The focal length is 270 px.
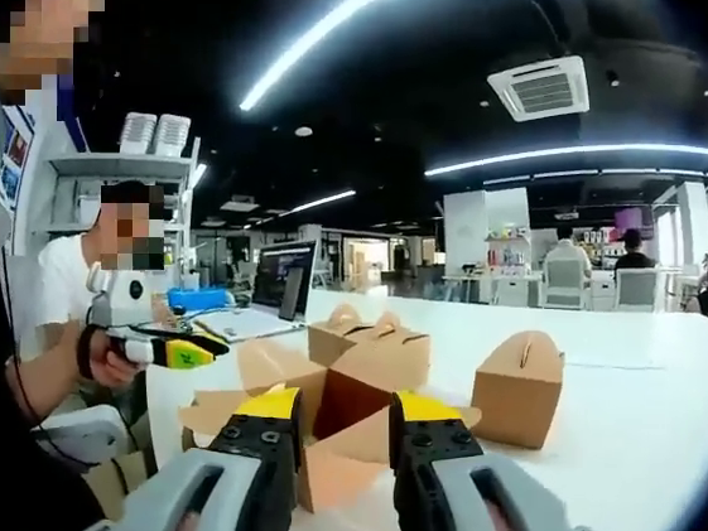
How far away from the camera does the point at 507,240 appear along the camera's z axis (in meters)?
3.49

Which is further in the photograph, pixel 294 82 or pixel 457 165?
pixel 457 165

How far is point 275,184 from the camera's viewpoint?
4871mm

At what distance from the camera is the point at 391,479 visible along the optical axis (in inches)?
7.05

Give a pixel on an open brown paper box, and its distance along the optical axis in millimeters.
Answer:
[345, 402], 244 millimeters

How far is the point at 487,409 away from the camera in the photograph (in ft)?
0.73

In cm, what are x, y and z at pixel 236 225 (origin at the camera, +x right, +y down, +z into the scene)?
(-259.9, -90.3, 546.5)

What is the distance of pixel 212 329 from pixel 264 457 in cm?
70.5

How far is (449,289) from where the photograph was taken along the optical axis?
14.736ft

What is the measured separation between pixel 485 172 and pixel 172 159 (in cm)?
455.9

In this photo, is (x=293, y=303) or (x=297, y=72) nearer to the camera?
(x=293, y=303)

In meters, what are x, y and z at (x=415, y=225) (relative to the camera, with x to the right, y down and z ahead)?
(1.319, -0.861, 5.534)

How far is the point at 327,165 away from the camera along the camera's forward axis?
4188mm

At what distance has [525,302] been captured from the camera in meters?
2.63

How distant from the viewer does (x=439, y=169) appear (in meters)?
3.99

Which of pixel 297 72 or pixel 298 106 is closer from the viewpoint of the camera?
pixel 297 72

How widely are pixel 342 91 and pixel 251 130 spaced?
1.39 metres

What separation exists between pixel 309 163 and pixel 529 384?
436.8 cm

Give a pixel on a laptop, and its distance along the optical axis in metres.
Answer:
(280, 284), 0.849 metres

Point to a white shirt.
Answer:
[77,285]
